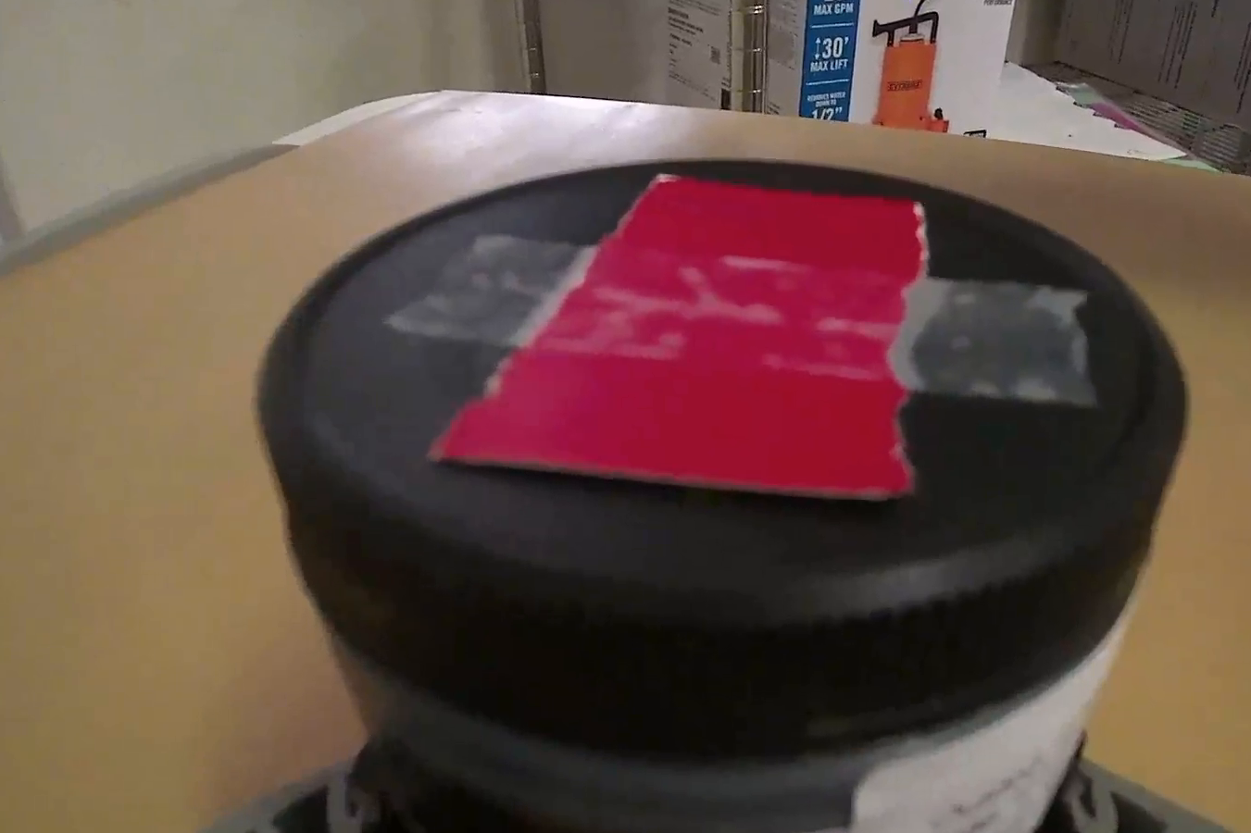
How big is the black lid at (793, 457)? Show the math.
Actual size ≈ 5.9 cm
Edges: (276, 473), (1177, 446)
Size in the image = √((1177 − 276)² + (473 − 446)²) = 901 px
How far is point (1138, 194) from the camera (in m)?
0.333
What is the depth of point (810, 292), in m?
0.070
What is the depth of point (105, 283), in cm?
26.1
